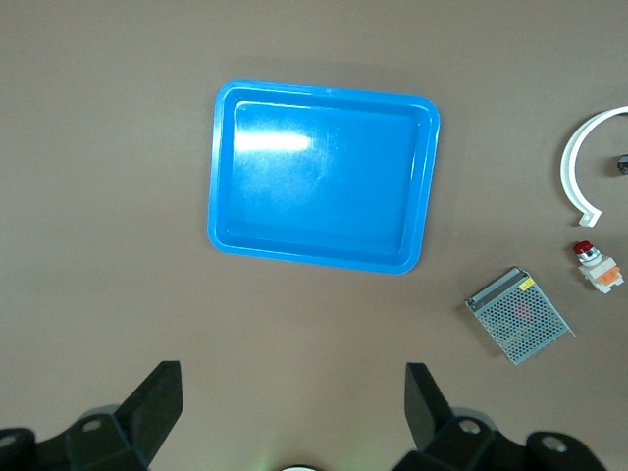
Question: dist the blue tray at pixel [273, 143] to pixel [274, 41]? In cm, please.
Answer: That's roughly 15 cm.

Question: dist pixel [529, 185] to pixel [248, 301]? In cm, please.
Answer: That's roughly 49 cm.

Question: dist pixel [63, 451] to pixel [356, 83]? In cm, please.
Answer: That's roughly 57 cm.

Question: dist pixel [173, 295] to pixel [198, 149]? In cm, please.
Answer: That's roughly 25 cm.

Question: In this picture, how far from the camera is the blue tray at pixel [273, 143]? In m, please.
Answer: Estimated at 0.60 m.

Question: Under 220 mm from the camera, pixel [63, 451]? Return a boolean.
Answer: true

